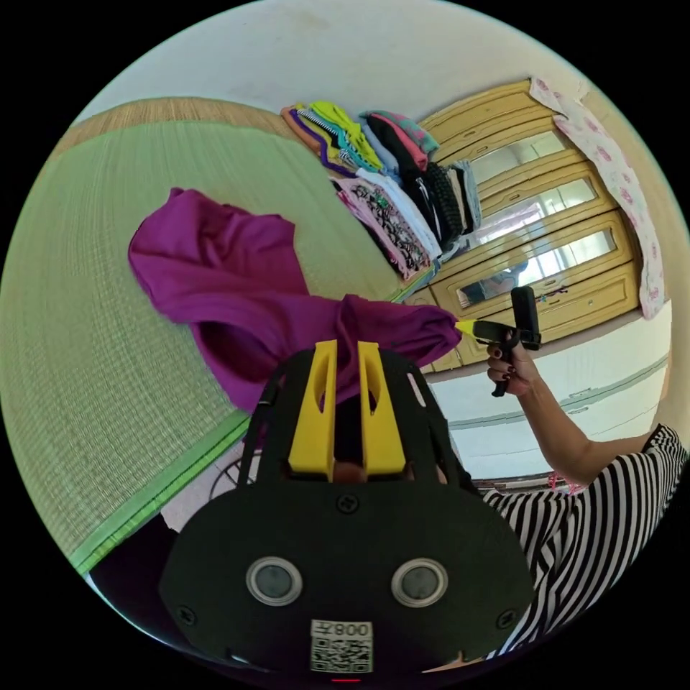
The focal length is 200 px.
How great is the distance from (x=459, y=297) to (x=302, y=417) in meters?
1.687

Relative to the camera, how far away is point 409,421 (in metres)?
0.076

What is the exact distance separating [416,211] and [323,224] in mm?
425

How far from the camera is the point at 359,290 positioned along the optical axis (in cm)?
50.3

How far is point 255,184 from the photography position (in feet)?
1.167

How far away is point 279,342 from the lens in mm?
238

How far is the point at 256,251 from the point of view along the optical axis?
0.311 m

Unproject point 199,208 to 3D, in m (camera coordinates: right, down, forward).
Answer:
(-0.213, -0.204, 0.199)

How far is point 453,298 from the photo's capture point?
1452mm

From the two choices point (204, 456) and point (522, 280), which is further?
point (522, 280)

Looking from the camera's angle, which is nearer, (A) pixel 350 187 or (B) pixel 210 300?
(B) pixel 210 300

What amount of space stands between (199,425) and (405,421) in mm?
228

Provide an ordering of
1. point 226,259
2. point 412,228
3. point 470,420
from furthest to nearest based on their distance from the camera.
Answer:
1. point 470,420
2. point 412,228
3. point 226,259

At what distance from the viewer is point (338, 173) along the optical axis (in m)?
0.701

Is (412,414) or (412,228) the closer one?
(412,414)

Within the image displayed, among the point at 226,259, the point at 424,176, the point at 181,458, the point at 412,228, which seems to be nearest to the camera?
the point at 181,458

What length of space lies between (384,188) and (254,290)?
24.42 inches

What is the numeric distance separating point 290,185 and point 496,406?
2259 millimetres

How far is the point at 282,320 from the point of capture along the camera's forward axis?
0.242m

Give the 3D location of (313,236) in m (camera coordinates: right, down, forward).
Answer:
(-0.085, -0.278, 0.444)

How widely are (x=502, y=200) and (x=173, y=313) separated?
178.2 centimetres

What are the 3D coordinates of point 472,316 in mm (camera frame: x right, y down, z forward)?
(982, -279, 1423)

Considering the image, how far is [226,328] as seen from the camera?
22.4cm
